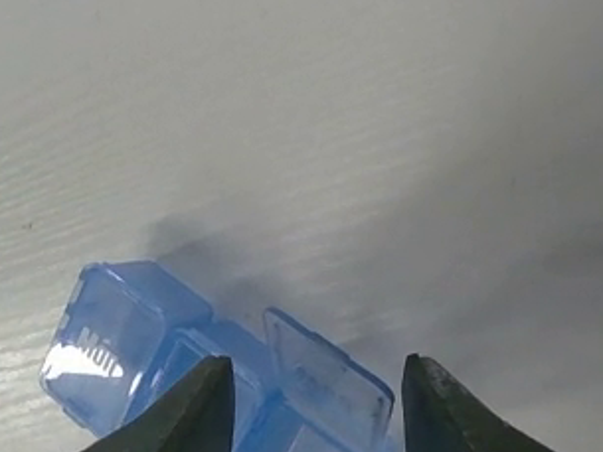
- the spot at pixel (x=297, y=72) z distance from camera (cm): 18.5
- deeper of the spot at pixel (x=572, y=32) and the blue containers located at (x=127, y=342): blue containers located at (x=127, y=342)
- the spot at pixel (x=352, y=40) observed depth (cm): 17.8
